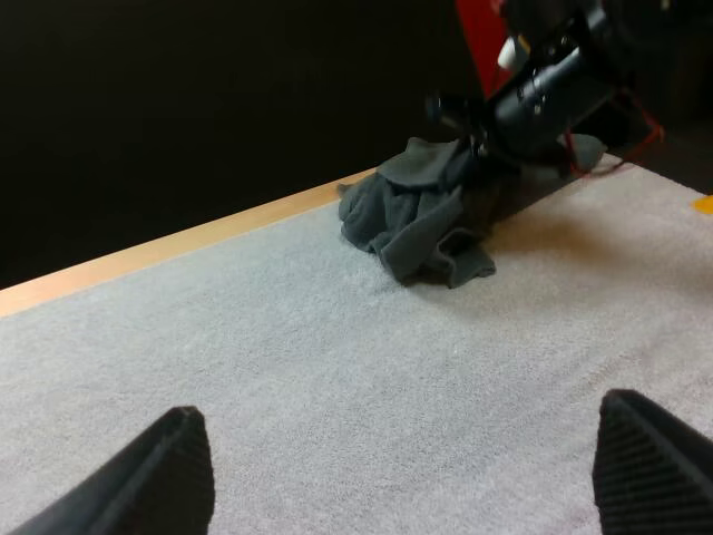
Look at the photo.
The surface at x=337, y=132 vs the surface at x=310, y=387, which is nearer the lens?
the surface at x=310, y=387

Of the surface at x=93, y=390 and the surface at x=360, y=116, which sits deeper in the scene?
the surface at x=360, y=116

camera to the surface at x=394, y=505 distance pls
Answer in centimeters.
46.5 cm

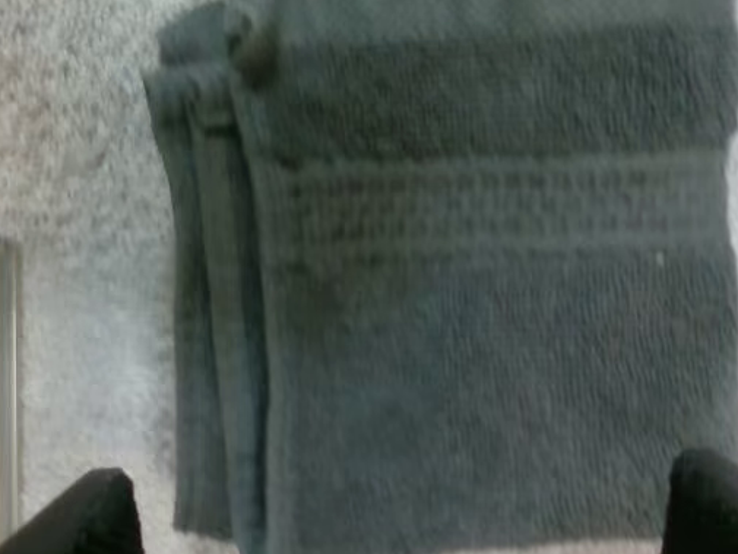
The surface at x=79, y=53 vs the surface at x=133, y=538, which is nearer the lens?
the surface at x=133, y=538

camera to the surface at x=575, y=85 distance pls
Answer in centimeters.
21.4 cm

